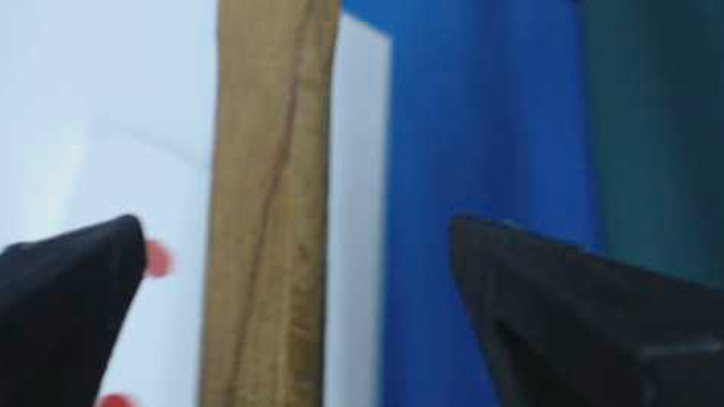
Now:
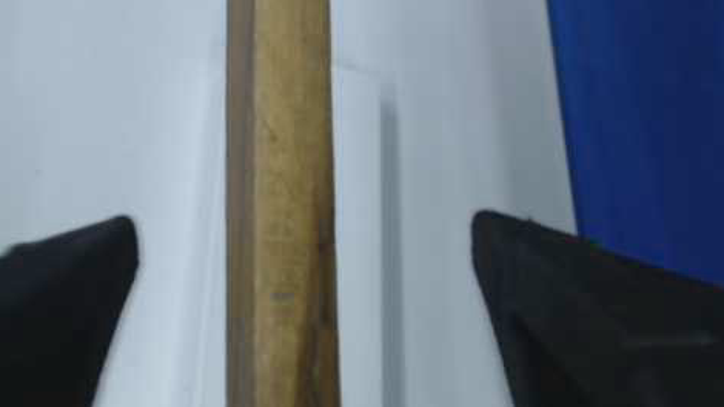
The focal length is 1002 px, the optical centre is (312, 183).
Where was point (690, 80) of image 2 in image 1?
hidden
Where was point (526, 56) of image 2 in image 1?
[364, 204]
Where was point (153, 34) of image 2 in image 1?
[47, 96]
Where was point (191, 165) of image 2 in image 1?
[56, 225]
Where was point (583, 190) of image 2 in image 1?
[388, 332]
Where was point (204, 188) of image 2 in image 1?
hidden
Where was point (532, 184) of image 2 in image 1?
[347, 316]
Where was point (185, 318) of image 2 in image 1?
hidden
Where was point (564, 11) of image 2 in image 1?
[402, 174]
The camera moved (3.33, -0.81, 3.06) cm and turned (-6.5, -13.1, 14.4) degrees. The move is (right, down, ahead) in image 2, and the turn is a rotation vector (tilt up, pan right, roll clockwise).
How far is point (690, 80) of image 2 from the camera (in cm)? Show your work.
Match in image 1: hidden, so can't triangulate
Depth ≈ 41.6 cm
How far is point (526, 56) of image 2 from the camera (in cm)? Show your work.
Match in image 1: (364, 204)
Lens distortion: small
With the camera's turn undone = (364, 204) rotated by (6.5, 13.1, -14.4) degrees = (588, 45)
Shift in x = 588 − 526 = 62 px
Pixels from centre = 588 − 312 = 276 px
Depth = (focal length × move right − pixels from centre × move ahead) ÷ shift = (1002 × 3.33 − 276 × 3.06) ÷ 62 = (3336.66 − 844.56) ÷ 62 = 2492.1 ÷ 62 = 40.2 cm
